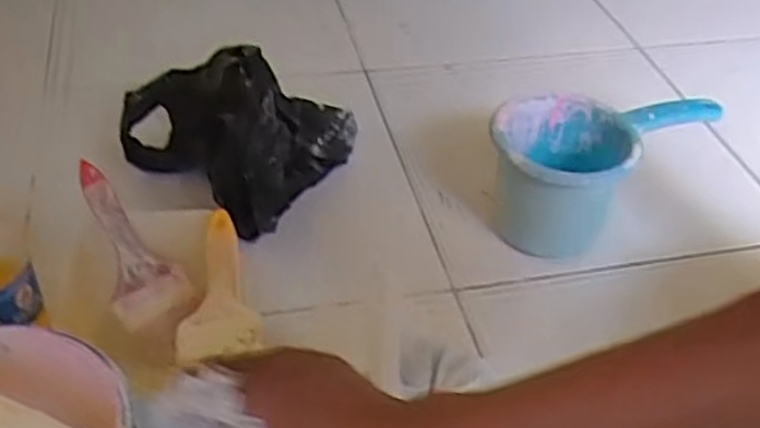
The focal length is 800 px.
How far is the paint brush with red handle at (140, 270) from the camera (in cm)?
68.7
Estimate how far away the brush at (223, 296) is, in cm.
63.5
